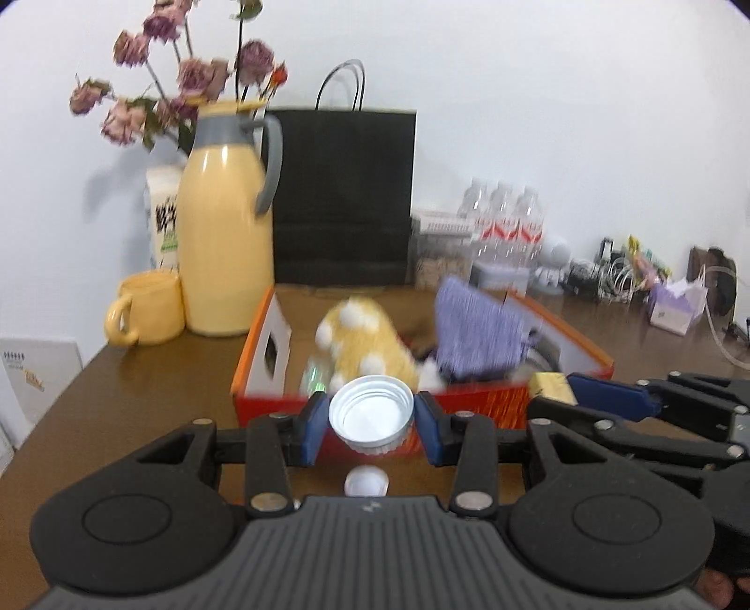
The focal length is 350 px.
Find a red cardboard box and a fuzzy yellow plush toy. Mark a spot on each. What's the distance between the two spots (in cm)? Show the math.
Red cardboard box: pixel (263, 371), depth ≈ 29.2 cm
Fuzzy yellow plush toy: pixel (371, 347), depth ≈ 25.1 cm
Offset across the image ≈ 9.8 cm
Depth offset = 29.2 − 25.1 = 4.1 cm
Total distance = √(offset across the image² + depth offset²) = √(9.8² + 4.1²) = 10.6 cm
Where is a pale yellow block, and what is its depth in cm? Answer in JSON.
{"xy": [553, 386], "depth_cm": 17.1}
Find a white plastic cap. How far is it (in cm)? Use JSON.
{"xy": [371, 415], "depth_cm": 14.2}
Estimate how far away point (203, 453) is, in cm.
7.9
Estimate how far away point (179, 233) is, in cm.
40.9
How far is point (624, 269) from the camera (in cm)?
69.8
